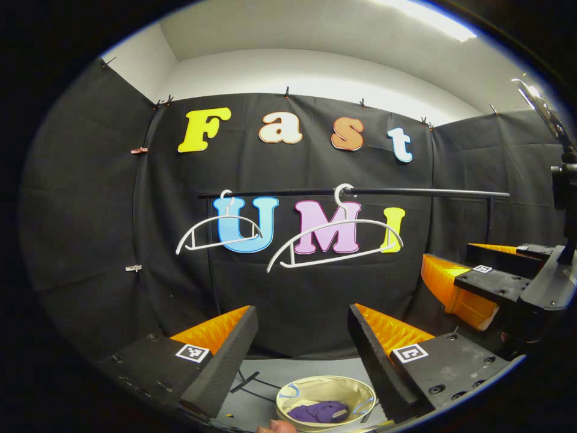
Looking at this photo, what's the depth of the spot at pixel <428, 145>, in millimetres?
About 1030 millimetres.
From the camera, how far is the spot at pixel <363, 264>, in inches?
About 37.5 inches.
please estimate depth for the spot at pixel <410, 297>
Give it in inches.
About 40.5 inches.
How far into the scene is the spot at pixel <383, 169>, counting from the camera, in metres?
About 1.017 metres.
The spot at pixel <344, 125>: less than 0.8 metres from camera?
Nope.
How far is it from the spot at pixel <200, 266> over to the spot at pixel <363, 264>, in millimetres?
About 890 millimetres.
